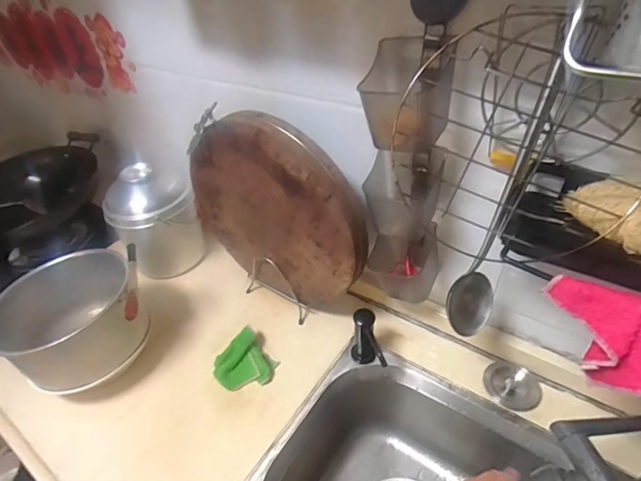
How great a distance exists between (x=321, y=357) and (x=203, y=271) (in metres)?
0.383

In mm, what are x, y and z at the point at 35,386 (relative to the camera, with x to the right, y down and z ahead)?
(-467, 239, 636)

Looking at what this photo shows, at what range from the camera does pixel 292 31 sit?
638 mm

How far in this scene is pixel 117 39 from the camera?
0.905 metres

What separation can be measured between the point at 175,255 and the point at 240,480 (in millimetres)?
517

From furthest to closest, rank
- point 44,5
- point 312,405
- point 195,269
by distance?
point 44,5 > point 195,269 > point 312,405

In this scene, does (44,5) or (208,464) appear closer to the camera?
(208,464)

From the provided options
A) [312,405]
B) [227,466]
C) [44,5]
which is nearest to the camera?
[227,466]

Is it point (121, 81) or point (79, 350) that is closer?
point (79, 350)

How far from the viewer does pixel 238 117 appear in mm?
642

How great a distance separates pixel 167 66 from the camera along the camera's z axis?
107.5 cm

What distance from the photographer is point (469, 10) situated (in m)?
0.469

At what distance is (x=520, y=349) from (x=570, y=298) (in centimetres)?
34.8

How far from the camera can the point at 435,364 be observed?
73.4 centimetres

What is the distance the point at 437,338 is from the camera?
76.2 centimetres

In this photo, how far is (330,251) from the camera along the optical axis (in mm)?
645

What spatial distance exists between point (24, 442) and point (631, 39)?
0.962 meters

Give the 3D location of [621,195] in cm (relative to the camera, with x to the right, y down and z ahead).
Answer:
(30.4, -4.5, 40.7)

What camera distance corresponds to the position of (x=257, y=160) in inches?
24.78

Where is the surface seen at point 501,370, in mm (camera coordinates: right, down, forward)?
(310, 223, 685)

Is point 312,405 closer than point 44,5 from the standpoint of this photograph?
Yes

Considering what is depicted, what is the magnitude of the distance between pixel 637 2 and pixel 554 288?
0.244m

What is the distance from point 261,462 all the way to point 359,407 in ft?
0.691
